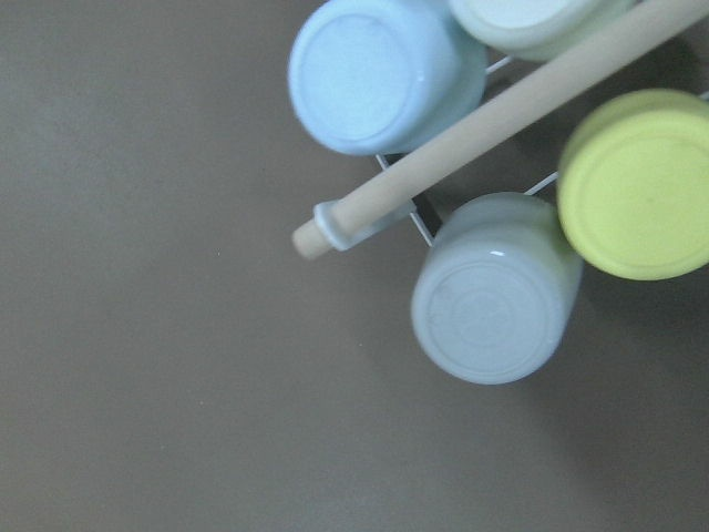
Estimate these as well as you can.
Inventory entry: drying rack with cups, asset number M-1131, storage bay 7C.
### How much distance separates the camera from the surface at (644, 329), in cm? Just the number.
33.1

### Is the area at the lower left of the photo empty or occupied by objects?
The area at the lower left is empty, showing only the plain surface.

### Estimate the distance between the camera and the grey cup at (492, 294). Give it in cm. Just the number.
20.4

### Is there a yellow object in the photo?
Yes, there is.

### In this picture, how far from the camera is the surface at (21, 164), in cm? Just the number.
44.7

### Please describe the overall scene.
Several rounded, cup-like objects in pale blue, whitish and yellow tones are gathered at the upper right around a thin white wire frame. A pale, straight rod runs diagonally between them, with a white fitting near its end. The rest of the view is a plain, dull grey-brown surface.

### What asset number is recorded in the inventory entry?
M-1131

